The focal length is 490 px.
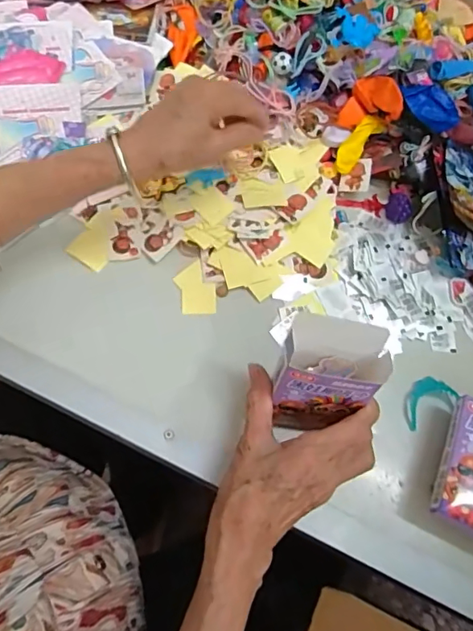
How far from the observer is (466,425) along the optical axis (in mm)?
380

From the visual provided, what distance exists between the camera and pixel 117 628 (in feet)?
1.299

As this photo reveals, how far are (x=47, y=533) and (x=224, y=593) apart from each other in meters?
0.146

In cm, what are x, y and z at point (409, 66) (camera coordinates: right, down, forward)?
(17.6, -25.3, 46.3)

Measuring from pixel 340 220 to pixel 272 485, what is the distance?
25.8 centimetres

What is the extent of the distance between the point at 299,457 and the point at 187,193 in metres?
0.263

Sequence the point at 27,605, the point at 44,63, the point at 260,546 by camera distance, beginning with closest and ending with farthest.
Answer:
1. the point at 27,605
2. the point at 260,546
3. the point at 44,63

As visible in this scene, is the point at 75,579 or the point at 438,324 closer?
the point at 75,579

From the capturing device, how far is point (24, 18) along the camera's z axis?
509mm

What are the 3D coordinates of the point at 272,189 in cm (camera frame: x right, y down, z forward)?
(3.5, -12.4, 46.5)

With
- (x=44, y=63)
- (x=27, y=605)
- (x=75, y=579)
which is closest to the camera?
(x=27, y=605)

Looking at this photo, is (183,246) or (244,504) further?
(183,246)

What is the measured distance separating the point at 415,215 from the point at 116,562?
1.327ft

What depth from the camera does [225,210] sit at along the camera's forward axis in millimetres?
455

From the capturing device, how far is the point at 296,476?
339mm

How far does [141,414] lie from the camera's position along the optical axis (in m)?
0.414

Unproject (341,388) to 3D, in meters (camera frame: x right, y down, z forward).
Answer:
(0.072, 0.048, 0.339)

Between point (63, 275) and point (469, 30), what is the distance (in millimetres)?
557

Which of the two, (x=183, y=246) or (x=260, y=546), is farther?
(x=183, y=246)

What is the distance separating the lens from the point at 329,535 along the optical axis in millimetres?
388

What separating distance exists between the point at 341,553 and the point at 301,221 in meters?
0.275

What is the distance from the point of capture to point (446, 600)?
0.377 meters

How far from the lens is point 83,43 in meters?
0.504
